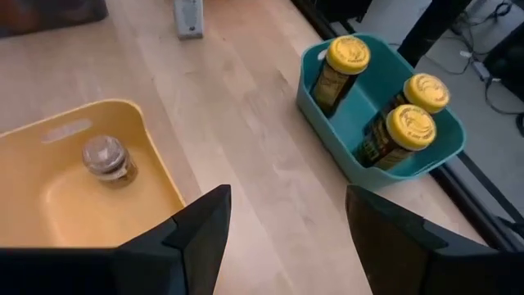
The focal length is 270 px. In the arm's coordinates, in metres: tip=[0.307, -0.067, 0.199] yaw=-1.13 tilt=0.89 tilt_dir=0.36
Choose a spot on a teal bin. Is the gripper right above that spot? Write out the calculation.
Teal bin: pixel (359, 160)
Going straight down, the gripper lands at: (254, 262)
Offset right in the picture: about 0.130 m
Offset up in the picture: about 0.118 m
Picture right, in the arm's axes = (cos(yaw), sin(yaw)) = (cos(-1.13), sin(-1.13)) = (0.427, -0.904)
Picture up, in the arm's axes = (-sin(yaw), cos(yaw)) = (0.904, 0.427)
Move = offset right * picture right + offset up * picture up = 0.130 * (0.427, -0.904) + 0.118 * (0.904, 0.427) = (0.162, -0.067) m
New position = tip + move = (0.307, -0.067) + (0.162, -0.067) = (0.469, -0.134) m
Length of the move = sqrt(0.162^2 + (-0.067)^2) = 0.175 m
Lined up (within 0.02 m)? 0.175 >= 0.02, so no
